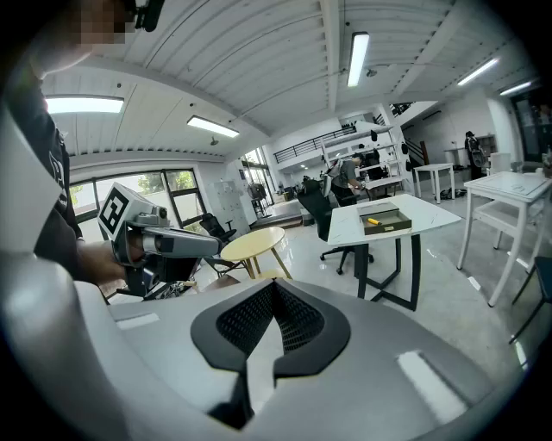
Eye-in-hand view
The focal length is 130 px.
<question>Determine the distance from the surface at (261, 257) to the surface at (253, 135). A rough figure will do.</question>
<answer>11 ft</answer>
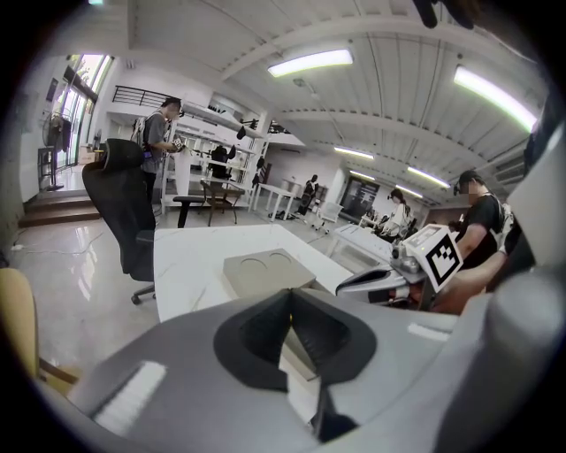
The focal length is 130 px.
<question>Determine the distance from the surface at (240, 133) to the surface at (300, 114). A rough figure will do.</question>
<answer>6 ft</answer>
